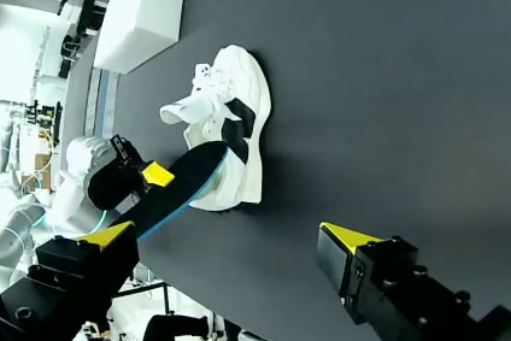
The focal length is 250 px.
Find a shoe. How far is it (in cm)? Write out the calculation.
Location: (228, 104)
Edge pixels: (202, 65), (248, 202)
Apparent size = √((248 − 202)² + (202 − 65)²) = 145 px
Real size ≈ 24.8 cm
Distance from the camera = focal length × real size / apparent size = 250 × 24.8 / 145 = 42.8 cm
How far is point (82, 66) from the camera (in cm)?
175.3
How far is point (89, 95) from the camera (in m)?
1.407
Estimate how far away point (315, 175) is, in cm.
35.5
